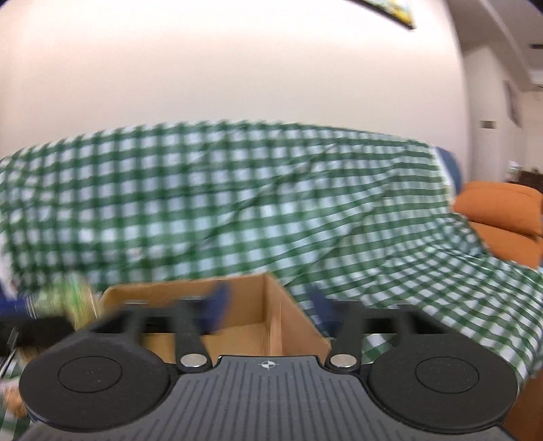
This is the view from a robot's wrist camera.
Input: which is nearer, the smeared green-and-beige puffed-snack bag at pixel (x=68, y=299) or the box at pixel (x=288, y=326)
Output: The box.
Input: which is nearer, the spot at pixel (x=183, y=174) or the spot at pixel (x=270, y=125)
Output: The spot at pixel (x=183, y=174).
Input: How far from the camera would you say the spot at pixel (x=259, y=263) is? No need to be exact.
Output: 619 mm.
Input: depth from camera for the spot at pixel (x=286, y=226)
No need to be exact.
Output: 689 mm.
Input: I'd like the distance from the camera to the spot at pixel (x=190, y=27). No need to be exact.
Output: 675 mm.
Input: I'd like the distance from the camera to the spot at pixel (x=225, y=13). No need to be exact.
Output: 702 mm.
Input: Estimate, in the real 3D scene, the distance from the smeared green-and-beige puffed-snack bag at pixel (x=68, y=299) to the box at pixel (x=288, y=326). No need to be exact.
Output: 558 mm.
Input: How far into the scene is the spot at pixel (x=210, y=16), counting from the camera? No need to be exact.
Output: 687 mm.
